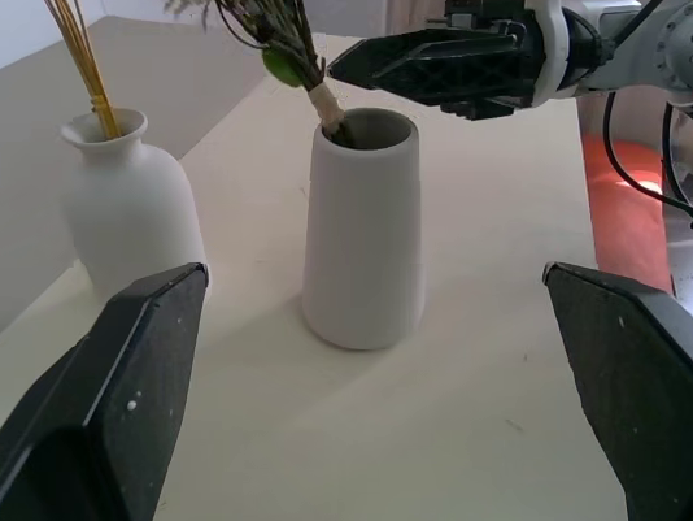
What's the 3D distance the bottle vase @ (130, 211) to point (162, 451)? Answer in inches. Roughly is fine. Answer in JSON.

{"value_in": 9}

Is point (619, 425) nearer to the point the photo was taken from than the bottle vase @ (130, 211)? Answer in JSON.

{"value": true}

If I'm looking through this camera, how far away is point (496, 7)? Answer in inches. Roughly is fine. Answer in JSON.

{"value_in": 11}

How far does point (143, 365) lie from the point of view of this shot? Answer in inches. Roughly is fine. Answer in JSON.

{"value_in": 3}

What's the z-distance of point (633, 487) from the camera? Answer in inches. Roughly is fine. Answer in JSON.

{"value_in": 3}

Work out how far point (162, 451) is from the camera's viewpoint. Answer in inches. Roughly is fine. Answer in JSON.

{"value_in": 3}

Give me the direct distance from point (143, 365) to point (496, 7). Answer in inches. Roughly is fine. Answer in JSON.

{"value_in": 11}

